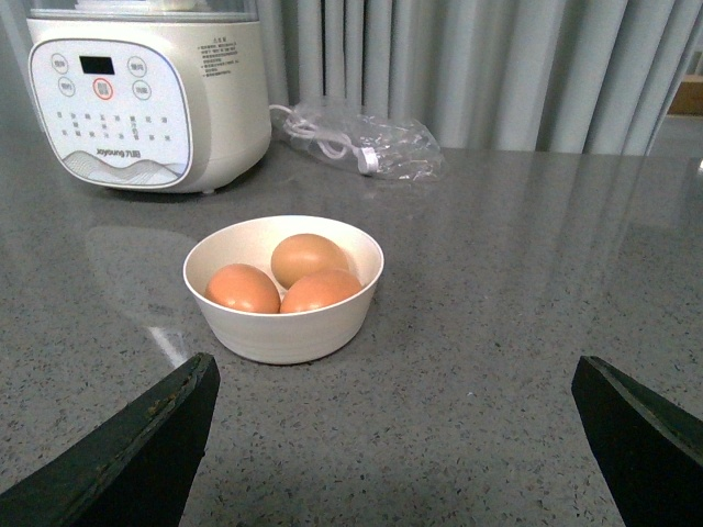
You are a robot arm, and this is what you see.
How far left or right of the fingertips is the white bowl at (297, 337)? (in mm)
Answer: left: 37 mm
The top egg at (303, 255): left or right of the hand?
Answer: left
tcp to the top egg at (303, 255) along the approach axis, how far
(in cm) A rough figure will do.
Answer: 17 cm
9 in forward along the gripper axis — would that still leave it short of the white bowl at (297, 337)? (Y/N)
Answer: N
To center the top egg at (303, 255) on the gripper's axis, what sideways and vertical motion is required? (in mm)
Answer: left: 40 mm, then down: 64 mm
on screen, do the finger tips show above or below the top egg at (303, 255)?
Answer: below
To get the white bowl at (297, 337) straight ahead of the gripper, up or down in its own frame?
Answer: down
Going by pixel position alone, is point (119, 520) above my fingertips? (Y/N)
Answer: N
